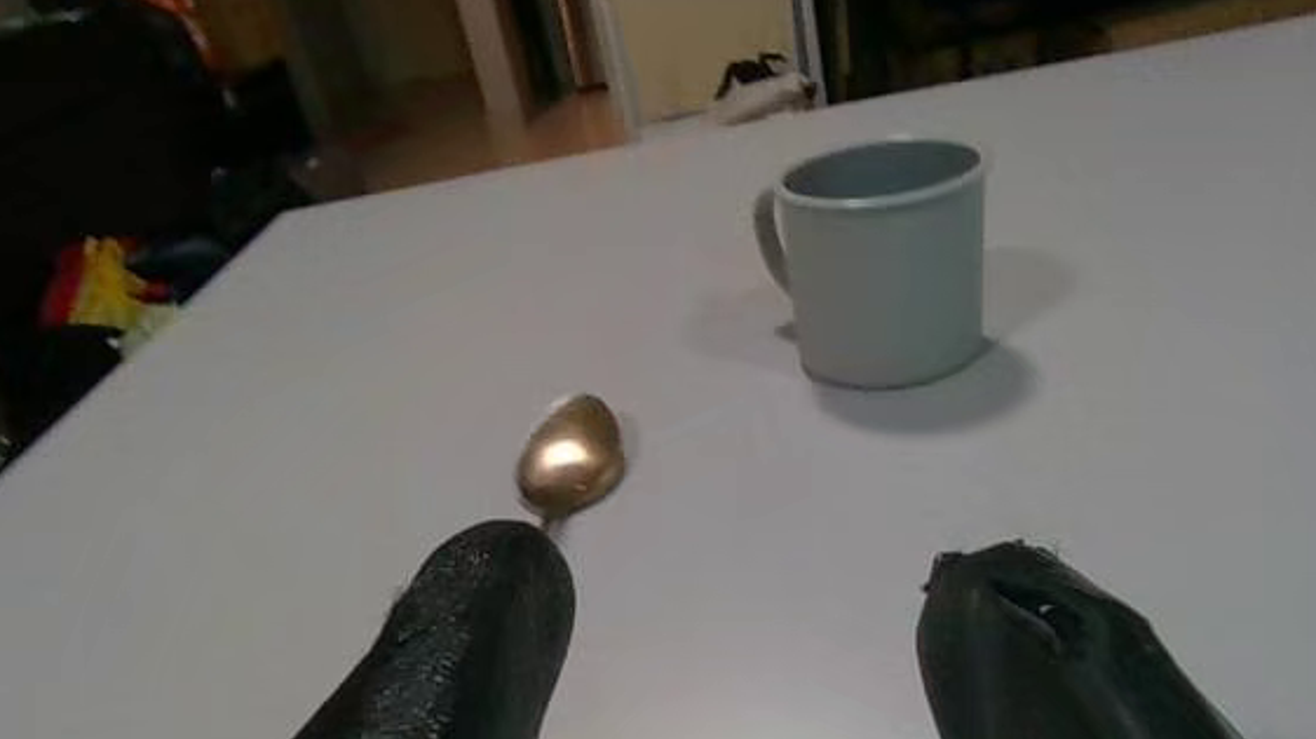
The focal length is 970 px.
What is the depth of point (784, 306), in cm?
42.1
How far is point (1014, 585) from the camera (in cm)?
8.3
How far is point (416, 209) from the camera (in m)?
0.688
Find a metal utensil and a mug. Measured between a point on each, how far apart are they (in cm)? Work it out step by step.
Metal utensil: pixel (571, 465), depth ≈ 32.6 cm
Mug: pixel (878, 249), depth ≈ 33.1 cm
Gap in the image plane ≈ 12.9 cm
Depth gap = 33.1 − 32.6 = 0.5 cm
Distance = √(gap in the image plane² + depth gap²) = √(12.9² + 0.5²) = 12.9 cm
